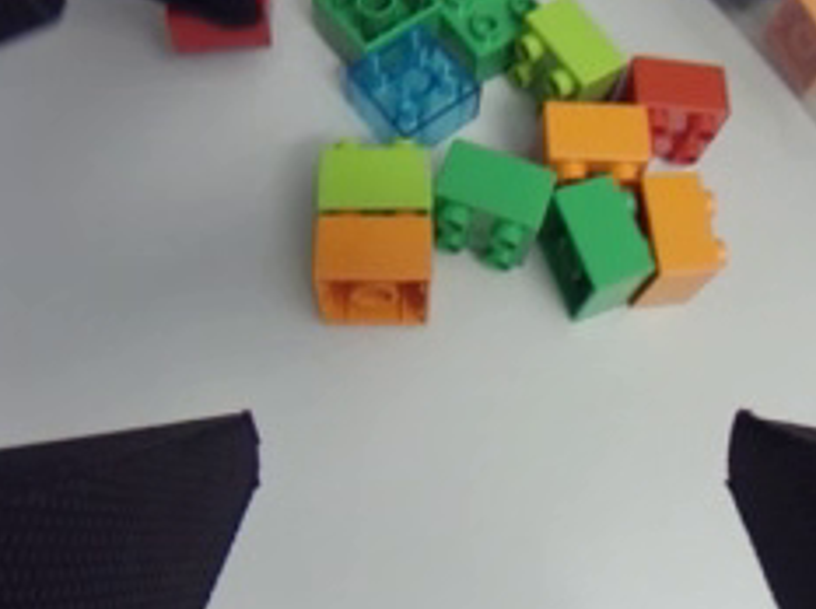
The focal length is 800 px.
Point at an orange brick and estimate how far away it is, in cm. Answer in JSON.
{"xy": [369, 250], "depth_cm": 21.0}
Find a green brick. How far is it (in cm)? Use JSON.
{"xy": [492, 187], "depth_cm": 22.3}
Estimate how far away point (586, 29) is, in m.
0.249
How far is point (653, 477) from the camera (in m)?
0.227
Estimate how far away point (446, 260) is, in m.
0.246
